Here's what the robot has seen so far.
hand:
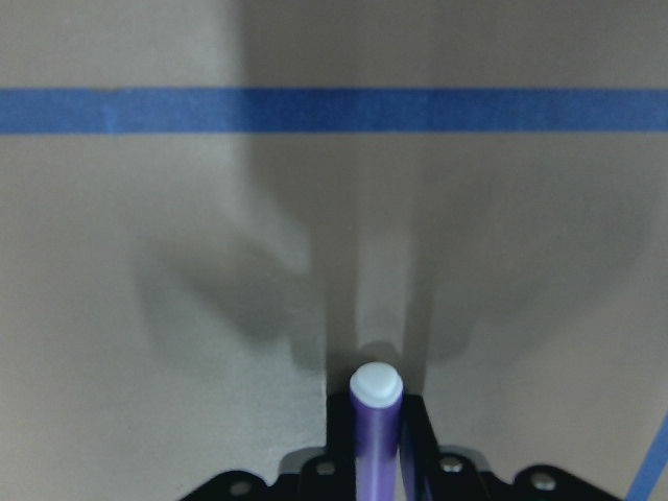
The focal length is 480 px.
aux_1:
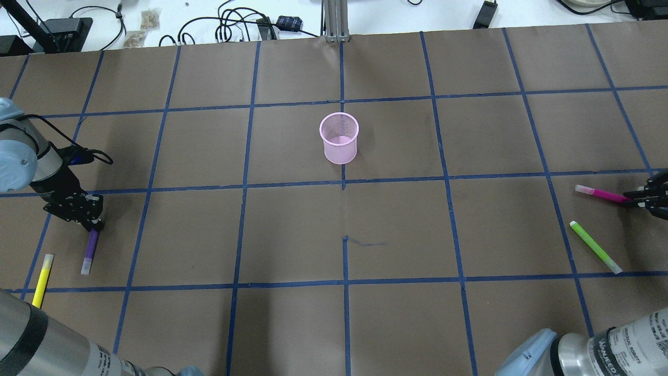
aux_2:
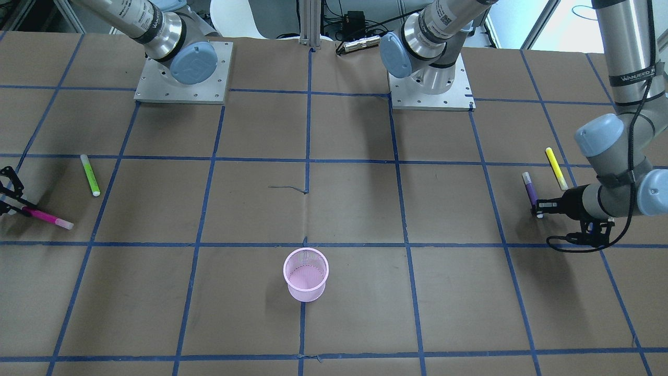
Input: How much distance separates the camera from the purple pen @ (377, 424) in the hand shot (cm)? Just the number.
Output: 14.3
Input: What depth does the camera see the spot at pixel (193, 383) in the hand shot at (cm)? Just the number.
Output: 14.7
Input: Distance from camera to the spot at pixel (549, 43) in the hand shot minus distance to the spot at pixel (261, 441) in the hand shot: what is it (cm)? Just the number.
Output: -5.7
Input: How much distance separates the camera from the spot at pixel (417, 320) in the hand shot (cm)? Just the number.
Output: 14.1
